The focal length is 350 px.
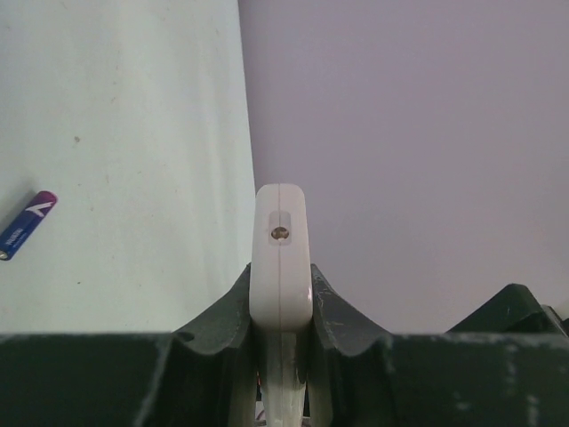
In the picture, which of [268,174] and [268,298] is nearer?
[268,298]

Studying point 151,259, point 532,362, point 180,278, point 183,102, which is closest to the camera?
point 532,362

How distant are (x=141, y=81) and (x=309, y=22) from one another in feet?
1.910

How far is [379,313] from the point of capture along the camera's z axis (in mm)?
800

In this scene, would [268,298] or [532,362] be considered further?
[268,298]

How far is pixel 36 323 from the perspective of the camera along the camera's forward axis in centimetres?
18.3

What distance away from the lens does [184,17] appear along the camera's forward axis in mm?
417

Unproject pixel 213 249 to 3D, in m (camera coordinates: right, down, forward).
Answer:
(-0.098, 0.044, 0.462)

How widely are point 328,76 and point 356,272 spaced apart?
446 millimetres

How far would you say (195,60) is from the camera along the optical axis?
44.2 cm

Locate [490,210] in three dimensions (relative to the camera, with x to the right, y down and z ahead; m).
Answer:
(0.433, -0.012, 0.736)

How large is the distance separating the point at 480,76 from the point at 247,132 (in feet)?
1.633

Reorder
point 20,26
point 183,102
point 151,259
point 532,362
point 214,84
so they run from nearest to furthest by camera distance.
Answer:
point 532,362 → point 20,26 → point 151,259 → point 183,102 → point 214,84

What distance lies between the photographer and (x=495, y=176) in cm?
72.8

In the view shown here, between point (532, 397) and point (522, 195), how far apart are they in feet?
2.750

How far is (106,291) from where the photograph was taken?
0.240 m

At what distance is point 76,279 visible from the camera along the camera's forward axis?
0.700 feet

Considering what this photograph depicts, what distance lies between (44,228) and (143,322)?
0.410 feet

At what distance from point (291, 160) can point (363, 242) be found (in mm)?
250

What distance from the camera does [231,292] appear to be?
114 mm

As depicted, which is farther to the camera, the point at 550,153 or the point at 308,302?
the point at 550,153

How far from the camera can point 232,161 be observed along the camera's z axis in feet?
1.881

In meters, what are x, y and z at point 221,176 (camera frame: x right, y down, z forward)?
(-0.097, -0.059, 0.515)
